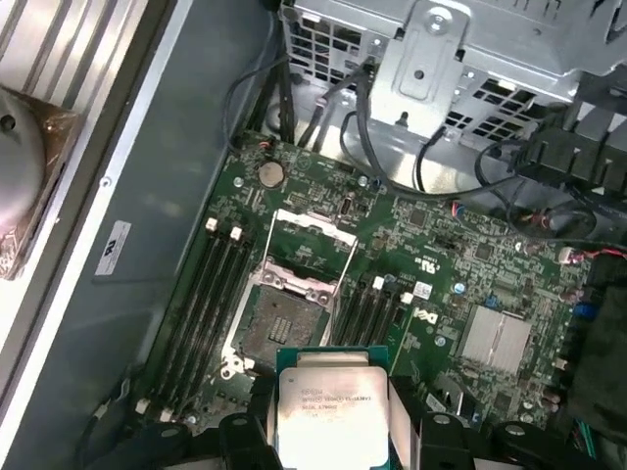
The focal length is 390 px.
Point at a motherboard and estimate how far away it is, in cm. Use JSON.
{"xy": [308, 257], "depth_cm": 31.1}
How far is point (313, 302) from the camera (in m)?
0.304
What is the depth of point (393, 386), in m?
0.143
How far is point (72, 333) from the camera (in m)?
0.194
